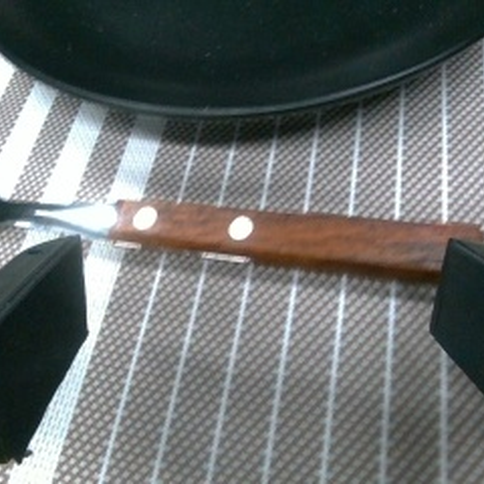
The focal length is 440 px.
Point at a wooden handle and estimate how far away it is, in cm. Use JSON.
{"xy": [309, 240], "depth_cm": 11.4}
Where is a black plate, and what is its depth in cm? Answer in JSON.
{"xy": [172, 57], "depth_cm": 14.9}
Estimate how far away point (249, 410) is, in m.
0.108
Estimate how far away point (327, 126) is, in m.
0.140
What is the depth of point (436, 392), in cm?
10.4
